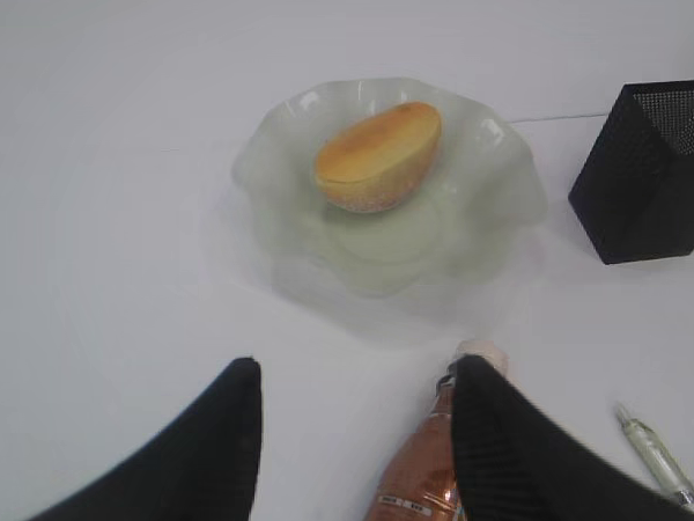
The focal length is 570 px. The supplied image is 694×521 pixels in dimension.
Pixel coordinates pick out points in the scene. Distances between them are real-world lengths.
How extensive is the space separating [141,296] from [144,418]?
0.291 ft

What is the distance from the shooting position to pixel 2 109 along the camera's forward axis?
50.9cm

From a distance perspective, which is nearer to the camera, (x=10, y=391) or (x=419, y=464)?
(x=419, y=464)

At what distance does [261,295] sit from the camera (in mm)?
397

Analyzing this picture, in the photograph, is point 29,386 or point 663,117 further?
point 663,117

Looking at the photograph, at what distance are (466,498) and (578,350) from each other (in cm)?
30.1

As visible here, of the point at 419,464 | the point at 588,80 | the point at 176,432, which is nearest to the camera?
the point at 176,432

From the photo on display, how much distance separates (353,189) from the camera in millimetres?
396

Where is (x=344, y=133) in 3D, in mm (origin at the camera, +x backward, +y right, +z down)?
(-413, -2, -93)

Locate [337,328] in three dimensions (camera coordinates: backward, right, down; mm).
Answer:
(-384, -7, 46)

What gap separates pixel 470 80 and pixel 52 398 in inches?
17.86

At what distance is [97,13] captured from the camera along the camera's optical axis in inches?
24.06

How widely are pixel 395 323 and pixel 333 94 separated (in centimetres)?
19.0

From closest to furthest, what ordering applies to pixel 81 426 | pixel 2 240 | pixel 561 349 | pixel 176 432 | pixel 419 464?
pixel 176 432
pixel 419 464
pixel 81 426
pixel 561 349
pixel 2 240

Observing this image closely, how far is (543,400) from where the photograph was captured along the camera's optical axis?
0.358 metres

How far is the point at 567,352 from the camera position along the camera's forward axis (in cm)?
37.9

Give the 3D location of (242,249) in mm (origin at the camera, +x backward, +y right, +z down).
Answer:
(-422, -78, -8)

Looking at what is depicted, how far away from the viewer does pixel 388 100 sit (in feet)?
1.493

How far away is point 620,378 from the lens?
14.52 inches

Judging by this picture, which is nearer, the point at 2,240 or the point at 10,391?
the point at 10,391

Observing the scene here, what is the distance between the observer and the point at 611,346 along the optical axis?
1.254 feet

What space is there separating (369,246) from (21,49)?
419 mm

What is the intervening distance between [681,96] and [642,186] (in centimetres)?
7.4
